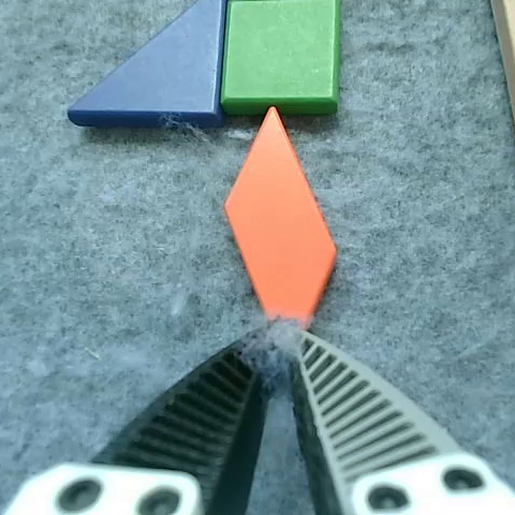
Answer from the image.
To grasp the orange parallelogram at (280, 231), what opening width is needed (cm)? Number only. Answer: 2.5
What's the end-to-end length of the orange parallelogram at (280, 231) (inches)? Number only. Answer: 1.9
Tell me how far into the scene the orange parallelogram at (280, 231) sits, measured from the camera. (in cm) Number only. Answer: 13.3
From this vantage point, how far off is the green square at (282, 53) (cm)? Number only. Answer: 14.2
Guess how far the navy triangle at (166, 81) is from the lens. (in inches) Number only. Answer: 5.7
